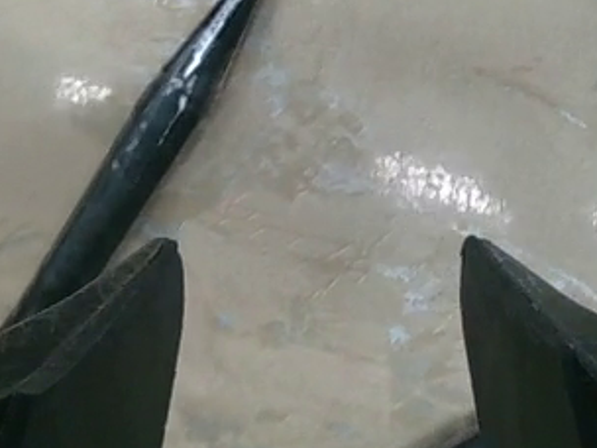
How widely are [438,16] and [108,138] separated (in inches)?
5.80

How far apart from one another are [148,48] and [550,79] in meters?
0.159

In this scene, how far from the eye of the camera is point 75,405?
0.088 m

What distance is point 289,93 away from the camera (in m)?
0.303

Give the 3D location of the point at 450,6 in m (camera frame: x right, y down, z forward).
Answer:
(0.056, -0.079, 0.276)

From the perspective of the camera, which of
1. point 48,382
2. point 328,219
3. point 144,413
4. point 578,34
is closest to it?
point 48,382

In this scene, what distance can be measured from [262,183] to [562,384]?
239 mm

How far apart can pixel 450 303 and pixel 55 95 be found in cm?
18.7

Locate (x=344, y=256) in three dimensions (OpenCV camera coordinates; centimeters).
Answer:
(1.9, 1.3, 31.8)

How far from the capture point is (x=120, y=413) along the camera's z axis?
107mm

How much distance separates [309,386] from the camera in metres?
0.341

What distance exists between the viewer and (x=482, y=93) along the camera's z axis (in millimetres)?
283

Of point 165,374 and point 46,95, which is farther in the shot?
point 46,95

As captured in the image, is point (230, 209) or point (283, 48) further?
point (230, 209)

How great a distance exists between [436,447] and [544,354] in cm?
25.6

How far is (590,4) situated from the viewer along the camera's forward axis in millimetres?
263

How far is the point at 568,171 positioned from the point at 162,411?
201 millimetres

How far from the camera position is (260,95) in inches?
12.04

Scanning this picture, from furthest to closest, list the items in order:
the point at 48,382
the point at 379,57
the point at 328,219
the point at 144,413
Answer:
the point at 328,219 > the point at 379,57 > the point at 144,413 > the point at 48,382

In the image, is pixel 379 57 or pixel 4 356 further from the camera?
pixel 379 57

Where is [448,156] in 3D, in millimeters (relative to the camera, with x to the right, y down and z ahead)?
(58, -26, 293)

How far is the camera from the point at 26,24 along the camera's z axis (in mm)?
324

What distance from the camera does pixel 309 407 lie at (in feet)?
1.128
